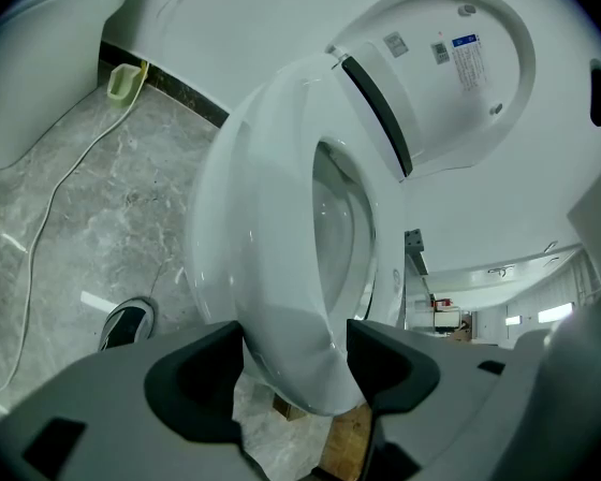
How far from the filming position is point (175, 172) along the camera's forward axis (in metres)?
0.444

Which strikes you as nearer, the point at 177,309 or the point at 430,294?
the point at 177,309

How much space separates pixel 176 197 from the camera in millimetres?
441

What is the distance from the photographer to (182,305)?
406 millimetres

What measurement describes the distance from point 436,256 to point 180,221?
1744 millimetres

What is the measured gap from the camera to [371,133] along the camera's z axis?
27.5cm

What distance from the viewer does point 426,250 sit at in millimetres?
1145

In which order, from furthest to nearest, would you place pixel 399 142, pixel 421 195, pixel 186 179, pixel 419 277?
pixel 419 277 > pixel 421 195 > pixel 186 179 > pixel 399 142

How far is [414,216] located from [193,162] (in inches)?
44.06

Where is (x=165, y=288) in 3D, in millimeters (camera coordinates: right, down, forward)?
(-393, 139, 383)

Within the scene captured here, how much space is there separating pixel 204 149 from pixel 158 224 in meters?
0.335

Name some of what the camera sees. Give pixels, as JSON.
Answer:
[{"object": "seat", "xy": [383, 252]}]

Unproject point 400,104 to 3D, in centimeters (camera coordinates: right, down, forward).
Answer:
(24.4, -33.1, 29.2)

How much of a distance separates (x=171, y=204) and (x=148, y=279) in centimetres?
23.8

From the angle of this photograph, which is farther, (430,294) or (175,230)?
(430,294)

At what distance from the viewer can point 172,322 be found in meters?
0.373

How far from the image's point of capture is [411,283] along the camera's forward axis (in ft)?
4.118

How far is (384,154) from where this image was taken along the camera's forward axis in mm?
309
